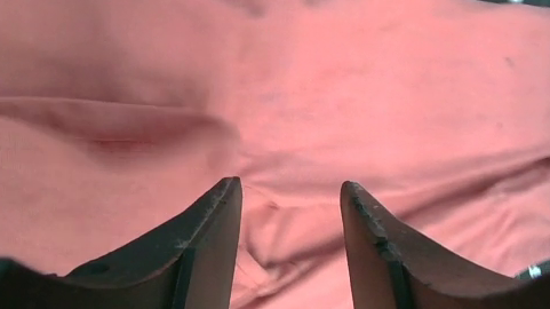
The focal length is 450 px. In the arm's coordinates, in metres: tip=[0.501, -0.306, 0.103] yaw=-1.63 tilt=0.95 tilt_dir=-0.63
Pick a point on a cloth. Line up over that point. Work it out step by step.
Cloth: at (103, 84)
Going straight down, the gripper lands at: (199, 164)
Offset right in the image ≈ -0.040 m
Offset up in the image ≈ 0.036 m
Image right, in the arm's axes = (cos(yaw), sin(yaw)) = (cos(-1.63), sin(-1.63)) = (-0.059, -0.998)
Image up, in the arm's axes = (-sin(yaw), cos(yaw)) = (0.998, -0.059)
Move = offset right × image right + offset up × image up = -0.040 × (-0.059, -0.998) + 0.036 × (0.998, -0.059) = (0.038, 0.038) m
Goal = tip + move = (0.501, -0.306) + (0.038, 0.038) = (0.539, -0.268) m
Length of the move = √(0.038² + 0.038²) = 0.054 m
Lined up to begin with (within 0.02 m)? 0.054 ≥ 0.02, so no
